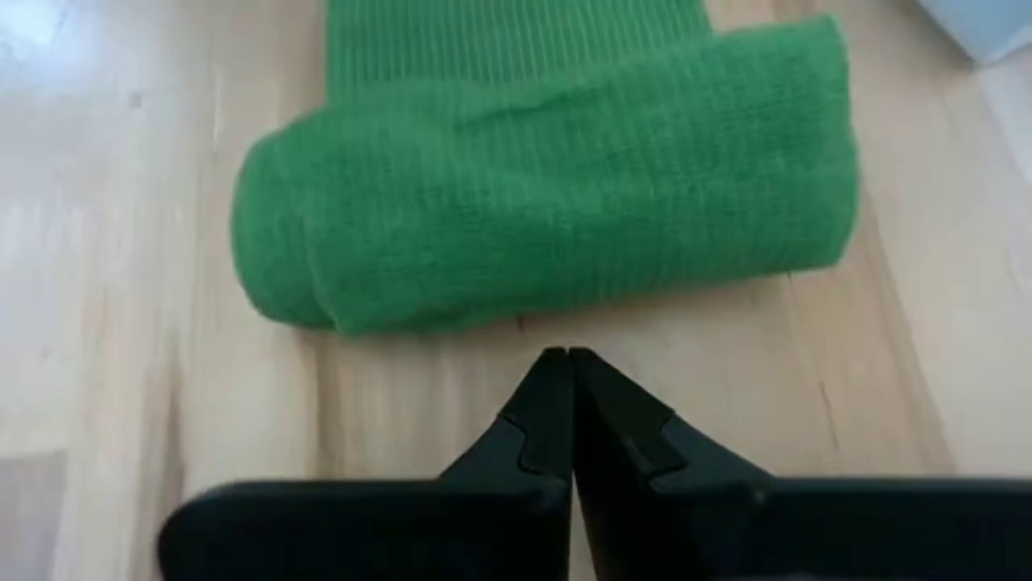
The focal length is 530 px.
Operator: Along whichever side is longest, how long is the roll? Report lengths in m. Return JSON.
Robot: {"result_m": 0.114}
Operator: Find the true width of the roll. Report lengths in m. Return JSON.
Robot: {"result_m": 0.043}
Operator: What's the z-distance of the roll from the camera? Report lengths in m. Return JSON.
Robot: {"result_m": 0.092}
